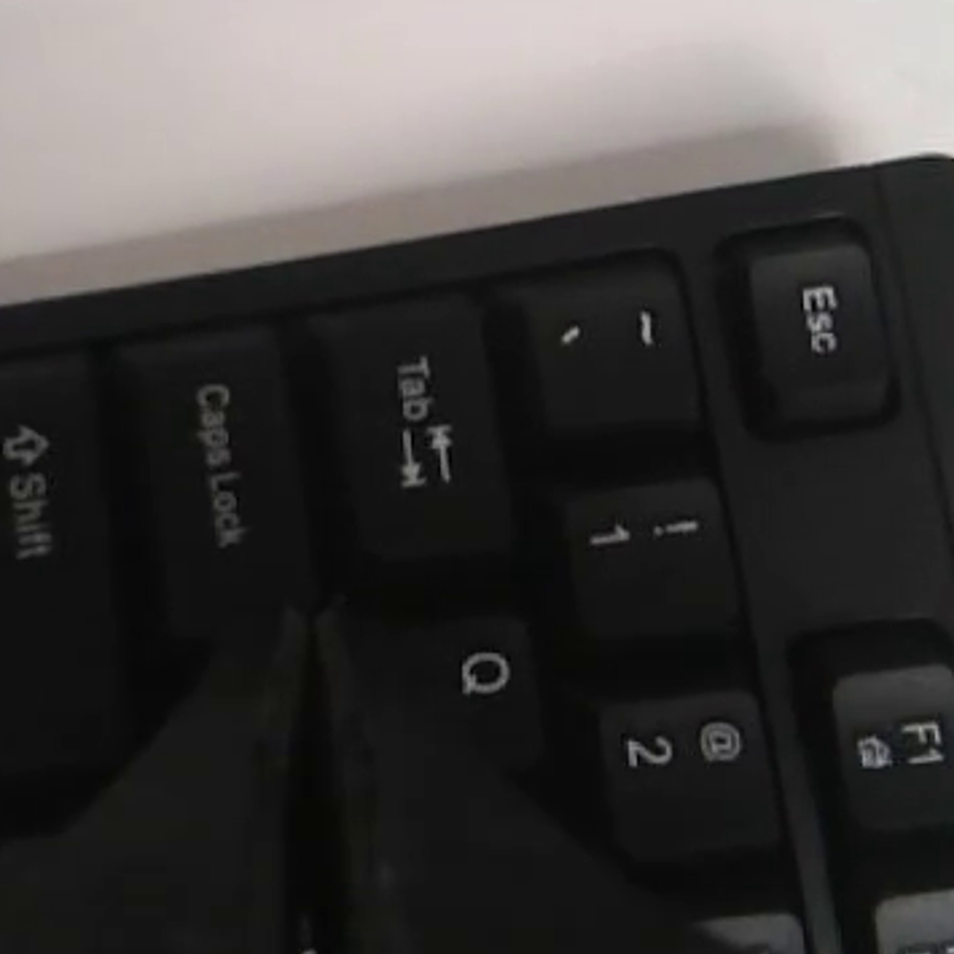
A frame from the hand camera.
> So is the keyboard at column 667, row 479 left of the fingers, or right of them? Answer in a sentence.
I'd say right.
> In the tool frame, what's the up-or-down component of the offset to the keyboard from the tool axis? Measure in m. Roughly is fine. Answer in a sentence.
Go 0.02 m up.
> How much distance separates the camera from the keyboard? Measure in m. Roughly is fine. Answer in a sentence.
It's 0.12 m away.
